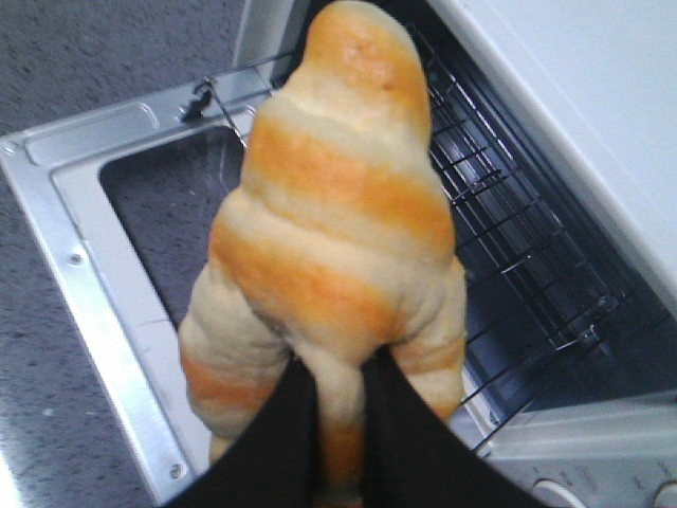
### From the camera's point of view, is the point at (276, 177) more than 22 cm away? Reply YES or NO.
NO

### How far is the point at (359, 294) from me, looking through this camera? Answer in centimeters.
10.4 cm

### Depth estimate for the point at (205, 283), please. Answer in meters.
0.125 m

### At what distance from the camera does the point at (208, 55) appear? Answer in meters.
0.412 m

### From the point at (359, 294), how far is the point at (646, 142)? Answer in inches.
6.4 in

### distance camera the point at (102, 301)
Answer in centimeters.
27.7 cm

